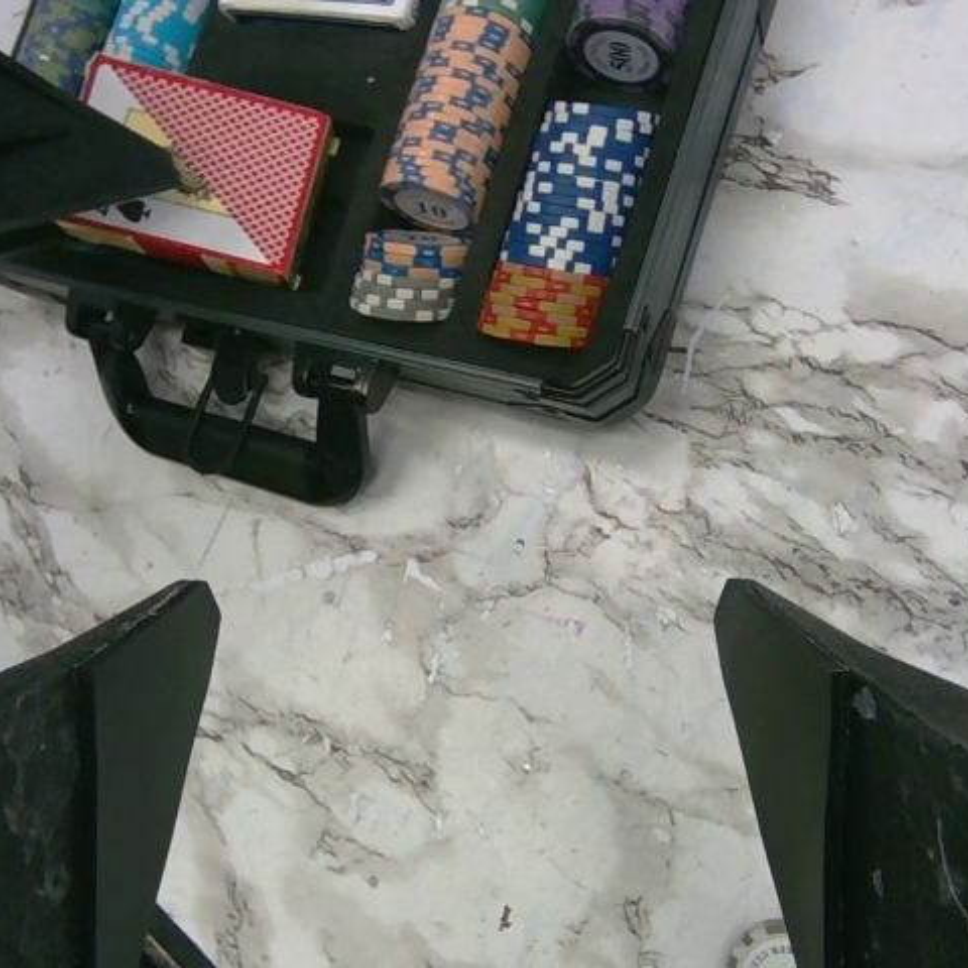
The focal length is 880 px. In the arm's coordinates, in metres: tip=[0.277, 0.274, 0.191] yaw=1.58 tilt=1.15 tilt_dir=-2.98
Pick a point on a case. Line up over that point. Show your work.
Case: pixel (335, 69)
Where the gripper would land: (649, 656)
Gap right in the image ≈ -0.099 m
Gap up in the image ≈ 0.223 m
Image right, in the arm's axes = (cos(yaw), sin(yaw)) = (cos(1.58), sin(1.58)) = (-0.009, 1.000)
Image up, in the arm's axes = (-sin(yaw), cos(yaw)) = (-1.000, -0.009)
Move = gap right * image right + gap up * image up = -0.099 * (-0.009, 1.000) + 0.223 * (-1.000, -0.009) = (-0.222, -0.101) m
New position = tip + move = (0.277, 0.274) + (-0.222, -0.101) = (0.055, 0.173) m
Length of the move = sqrt((-0.222)^2 + (-0.101)^2) = 0.244 m
Already lined up (within 0.02 m)? 0.244 >= 0.02, so no
